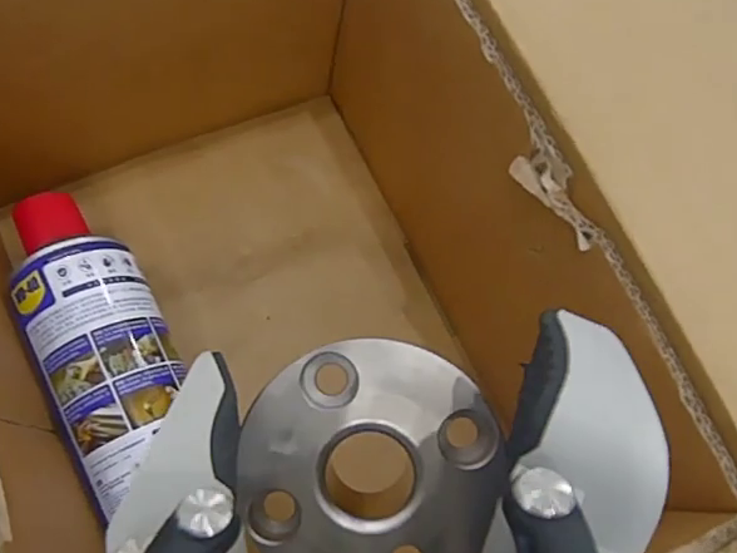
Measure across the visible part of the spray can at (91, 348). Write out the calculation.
True size ~ 6.0 cm
Edges: (39, 371), (162, 318)
Size in the image = sqrt((162 - 39)**2 + (371 - 318)**2) = 134 px
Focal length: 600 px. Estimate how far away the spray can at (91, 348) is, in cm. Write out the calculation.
Distance from the camera = focal length * true size / size in the image = 600 * 6.0 / 134 = 26.9 cm
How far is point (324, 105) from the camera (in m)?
0.38
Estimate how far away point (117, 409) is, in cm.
26.7
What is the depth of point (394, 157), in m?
0.34
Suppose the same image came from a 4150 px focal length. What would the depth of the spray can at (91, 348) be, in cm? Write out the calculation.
Distance from the camera = focal length * true size / size in the image = 4150 * 6.0 / 134 = 185.8 cm
